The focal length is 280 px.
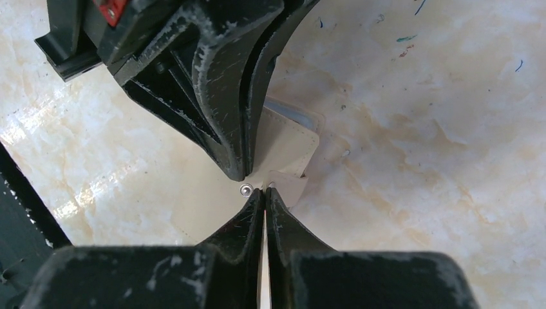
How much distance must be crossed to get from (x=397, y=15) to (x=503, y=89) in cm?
7.7

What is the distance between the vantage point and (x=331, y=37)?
0.569 feet

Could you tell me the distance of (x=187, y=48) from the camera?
3.52 inches

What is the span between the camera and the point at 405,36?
16.6cm

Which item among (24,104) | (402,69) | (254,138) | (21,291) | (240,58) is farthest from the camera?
(21,291)

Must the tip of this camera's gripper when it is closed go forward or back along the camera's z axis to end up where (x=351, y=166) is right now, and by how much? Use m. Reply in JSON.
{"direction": "forward", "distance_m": 0.039}

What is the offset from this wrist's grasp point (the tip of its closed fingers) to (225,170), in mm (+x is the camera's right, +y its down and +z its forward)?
(-23, -12, 11)

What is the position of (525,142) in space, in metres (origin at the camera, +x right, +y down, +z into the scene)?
(0.153, -0.008, 0.167)

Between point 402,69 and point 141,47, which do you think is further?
point 402,69

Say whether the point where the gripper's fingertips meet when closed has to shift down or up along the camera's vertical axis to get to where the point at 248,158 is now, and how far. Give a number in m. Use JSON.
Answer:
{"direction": "up", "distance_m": 0.019}

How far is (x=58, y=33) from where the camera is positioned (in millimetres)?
98

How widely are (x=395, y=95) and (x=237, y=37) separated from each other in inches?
5.51

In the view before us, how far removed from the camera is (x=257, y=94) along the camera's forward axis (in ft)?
0.387

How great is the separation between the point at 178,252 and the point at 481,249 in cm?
22.0

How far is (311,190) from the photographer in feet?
0.646

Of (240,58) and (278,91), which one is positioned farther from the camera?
(278,91)

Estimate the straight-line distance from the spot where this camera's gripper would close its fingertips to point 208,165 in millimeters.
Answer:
50

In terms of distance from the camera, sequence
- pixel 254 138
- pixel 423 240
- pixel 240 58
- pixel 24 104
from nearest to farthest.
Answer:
pixel 240 58 → pixel 254 138 → pixel 423 240 → pixel 24 104

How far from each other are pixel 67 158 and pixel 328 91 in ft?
0.707

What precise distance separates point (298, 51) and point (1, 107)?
0.817 feet

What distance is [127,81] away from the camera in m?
0.121

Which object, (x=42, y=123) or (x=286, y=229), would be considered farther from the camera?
(x=42, y=123)

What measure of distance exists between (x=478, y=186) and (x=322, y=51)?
131 millimetres

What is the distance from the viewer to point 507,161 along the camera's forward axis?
171 millimetres

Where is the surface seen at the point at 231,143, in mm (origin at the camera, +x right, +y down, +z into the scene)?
(-19, -6, 126)

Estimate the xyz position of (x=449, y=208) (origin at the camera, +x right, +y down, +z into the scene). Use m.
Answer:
(0.117, 0.035, 0.183)

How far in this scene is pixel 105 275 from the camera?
0.031 meters
